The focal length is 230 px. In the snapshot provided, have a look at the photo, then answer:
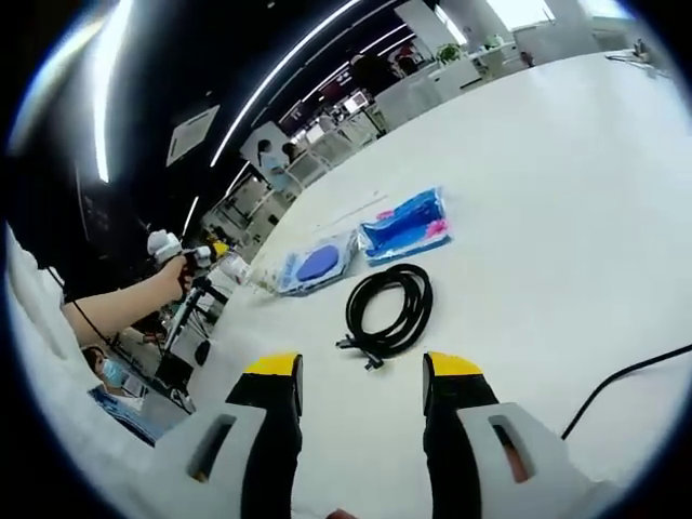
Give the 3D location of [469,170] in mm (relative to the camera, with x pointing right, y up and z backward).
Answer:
(184, 136, -323)

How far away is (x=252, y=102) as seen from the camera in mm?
3451

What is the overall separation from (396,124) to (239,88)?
3.162 metres

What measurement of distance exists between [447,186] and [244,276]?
1.545 feet

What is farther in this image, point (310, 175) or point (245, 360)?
point (310, 175)

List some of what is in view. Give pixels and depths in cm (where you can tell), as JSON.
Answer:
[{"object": "blue disc", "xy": [316, 264], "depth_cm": 43.1}, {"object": "blue packet", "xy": [408, 225], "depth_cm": 31.1}, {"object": "black cord", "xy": [621, 374]}, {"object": "coiled black cable", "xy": [391, 308]}]

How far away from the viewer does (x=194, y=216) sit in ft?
14.912

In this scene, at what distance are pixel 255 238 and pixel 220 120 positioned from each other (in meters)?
2.701

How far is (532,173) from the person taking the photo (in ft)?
0.723

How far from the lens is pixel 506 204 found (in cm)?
22.6

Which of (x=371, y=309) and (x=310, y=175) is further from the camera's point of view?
(x=310, y=175)

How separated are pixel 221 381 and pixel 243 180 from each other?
5.745 meters

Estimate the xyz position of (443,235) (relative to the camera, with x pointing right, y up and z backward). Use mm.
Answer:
(105, 22, -262)

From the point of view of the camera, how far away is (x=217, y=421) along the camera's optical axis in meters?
0.047

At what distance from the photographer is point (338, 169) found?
1.035m

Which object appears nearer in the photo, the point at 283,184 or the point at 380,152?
the point at 380,152

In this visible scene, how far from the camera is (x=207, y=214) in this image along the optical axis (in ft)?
15.397

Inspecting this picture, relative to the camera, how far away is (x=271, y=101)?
15.481 ft
